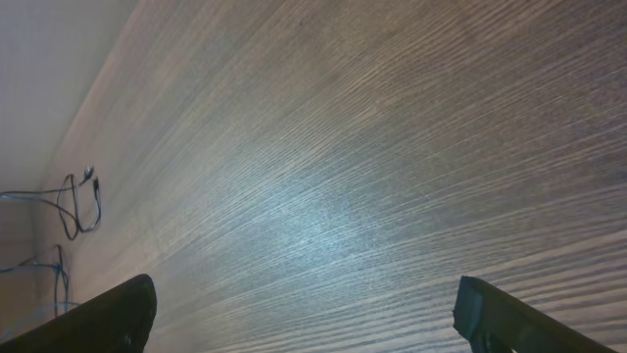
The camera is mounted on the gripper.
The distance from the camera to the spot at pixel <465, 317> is 4 in.
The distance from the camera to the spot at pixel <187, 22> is 16 in.
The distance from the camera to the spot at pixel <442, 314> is 8 in.
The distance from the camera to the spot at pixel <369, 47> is 9 in.
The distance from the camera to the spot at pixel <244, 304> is 13 in.
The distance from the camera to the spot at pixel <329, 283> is 10 in.
